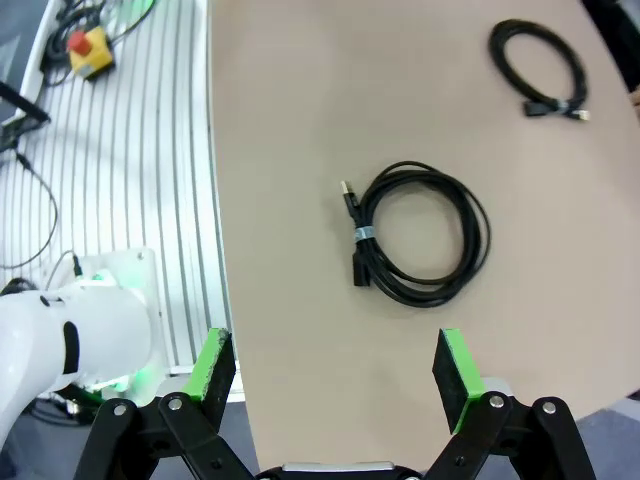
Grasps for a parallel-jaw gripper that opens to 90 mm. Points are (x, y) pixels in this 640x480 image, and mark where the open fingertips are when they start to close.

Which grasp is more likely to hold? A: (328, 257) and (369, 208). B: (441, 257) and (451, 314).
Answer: B

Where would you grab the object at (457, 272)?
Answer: [[443, 264], [464, 299]]

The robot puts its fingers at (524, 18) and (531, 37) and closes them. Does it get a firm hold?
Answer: Yes

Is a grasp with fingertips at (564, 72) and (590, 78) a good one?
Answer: Yes

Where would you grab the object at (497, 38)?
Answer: [[566, 89], [593, 118]]

